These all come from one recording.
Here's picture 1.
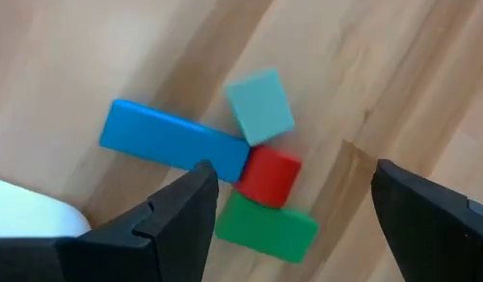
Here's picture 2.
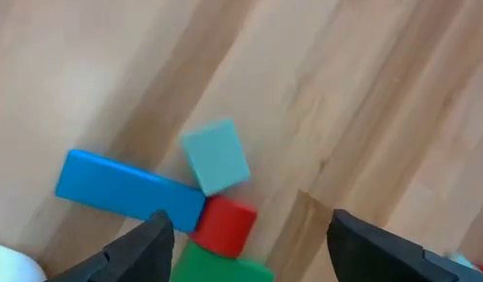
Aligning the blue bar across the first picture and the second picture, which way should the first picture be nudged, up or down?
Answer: down
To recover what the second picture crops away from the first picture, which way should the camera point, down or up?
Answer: down
